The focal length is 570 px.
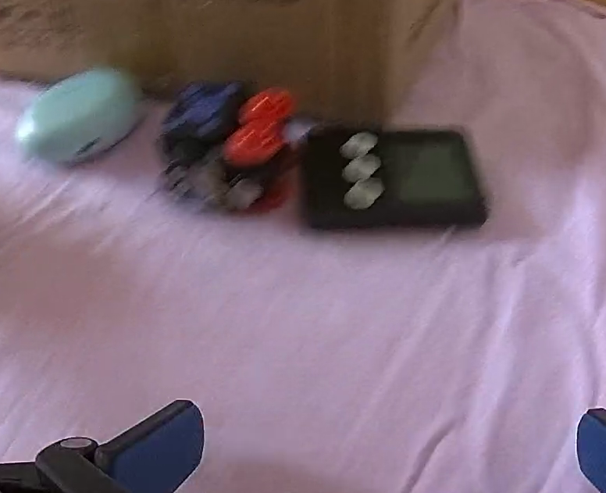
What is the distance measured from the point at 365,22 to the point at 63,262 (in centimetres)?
14.3

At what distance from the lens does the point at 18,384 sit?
17.3 centimetres

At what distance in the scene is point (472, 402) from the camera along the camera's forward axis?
0.162 meters

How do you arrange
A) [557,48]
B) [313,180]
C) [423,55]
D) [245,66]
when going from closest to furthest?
[313,180], [245,66], [423,55], [557,48]

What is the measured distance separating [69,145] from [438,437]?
188mm

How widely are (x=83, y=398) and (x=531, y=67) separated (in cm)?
26.7

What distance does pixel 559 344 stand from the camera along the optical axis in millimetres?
170

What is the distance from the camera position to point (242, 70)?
24.2cm

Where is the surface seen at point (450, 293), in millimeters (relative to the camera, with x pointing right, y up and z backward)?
(49, -16, -190)

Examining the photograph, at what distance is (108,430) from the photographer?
0.162 m

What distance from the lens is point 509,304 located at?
18.5 cm

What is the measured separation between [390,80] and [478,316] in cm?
10.0

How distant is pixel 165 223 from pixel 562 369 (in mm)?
150

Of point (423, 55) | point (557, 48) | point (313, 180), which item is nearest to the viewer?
point (313, 180)

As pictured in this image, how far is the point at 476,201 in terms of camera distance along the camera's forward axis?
0.683 ft

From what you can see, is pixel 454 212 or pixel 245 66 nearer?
pixel 454 212

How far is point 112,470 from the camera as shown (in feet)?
0.308

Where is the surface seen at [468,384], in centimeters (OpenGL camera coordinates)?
(4.9, -4.1, -16.6)

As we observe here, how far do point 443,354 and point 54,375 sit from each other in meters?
0.126

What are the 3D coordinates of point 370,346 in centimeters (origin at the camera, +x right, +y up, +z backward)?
(2.1, -3.1, -17.8)

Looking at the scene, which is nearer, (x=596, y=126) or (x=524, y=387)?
(x=524, y=387)

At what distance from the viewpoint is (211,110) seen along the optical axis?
21.8 cm

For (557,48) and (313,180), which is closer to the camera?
(313,180)
